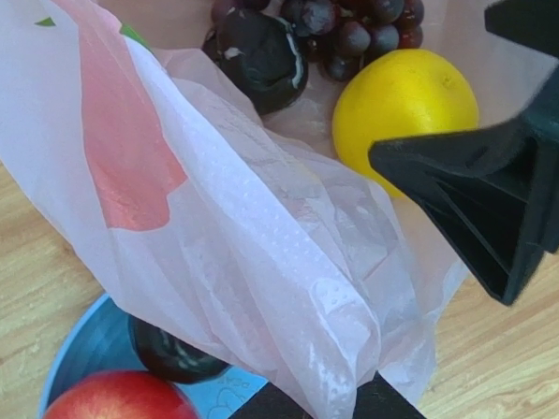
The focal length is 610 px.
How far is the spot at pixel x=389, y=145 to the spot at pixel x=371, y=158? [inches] Approx. 0.5 in
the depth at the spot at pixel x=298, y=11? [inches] Approx. 13.5 in
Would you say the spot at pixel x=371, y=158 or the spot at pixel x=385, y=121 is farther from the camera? The spot at pixel x=385, y=121
